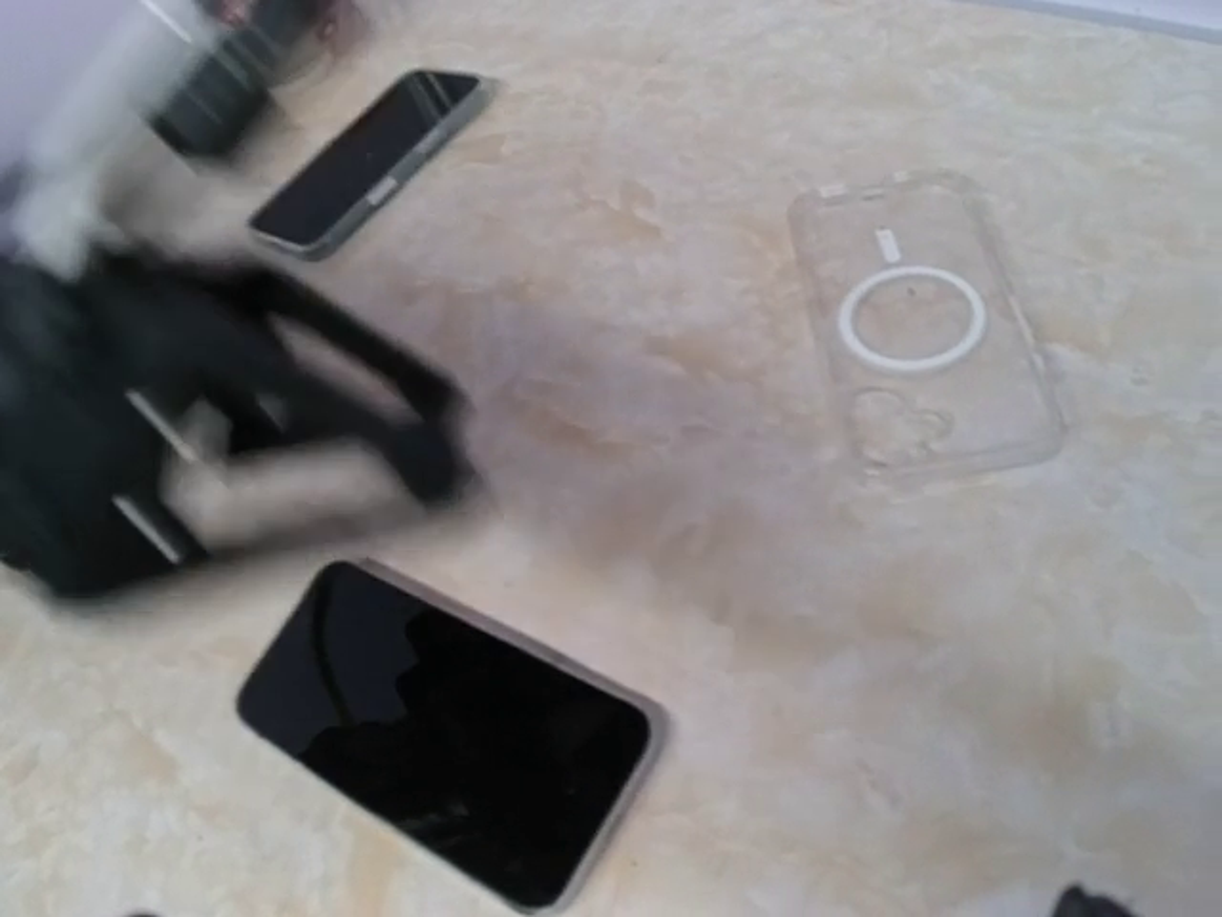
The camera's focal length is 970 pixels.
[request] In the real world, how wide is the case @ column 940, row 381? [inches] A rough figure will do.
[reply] 3
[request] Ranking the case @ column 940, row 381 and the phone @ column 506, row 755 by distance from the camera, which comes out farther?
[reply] case
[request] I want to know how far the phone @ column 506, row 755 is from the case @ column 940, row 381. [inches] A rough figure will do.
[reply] 8
